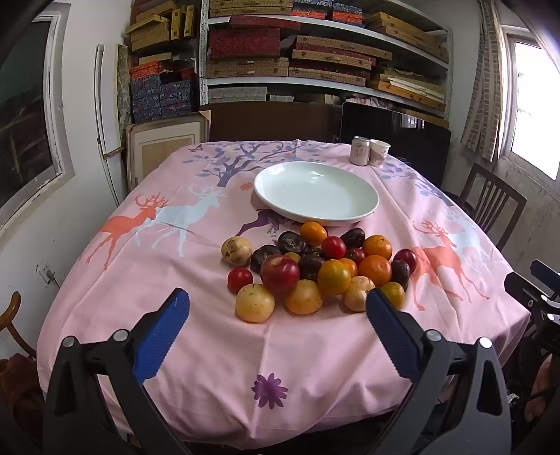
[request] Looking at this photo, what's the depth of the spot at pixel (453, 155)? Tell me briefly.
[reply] From the lens, the spot at pixel (453, 155) is about 1245 mm away.
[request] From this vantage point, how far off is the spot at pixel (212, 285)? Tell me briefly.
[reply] Along the camera's viewing axis, the spot at pixel (212, 285) is 251 mm out.
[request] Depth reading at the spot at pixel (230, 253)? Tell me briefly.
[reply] From the lens, the spot at pixel (230, 253) is about 270 mm away.
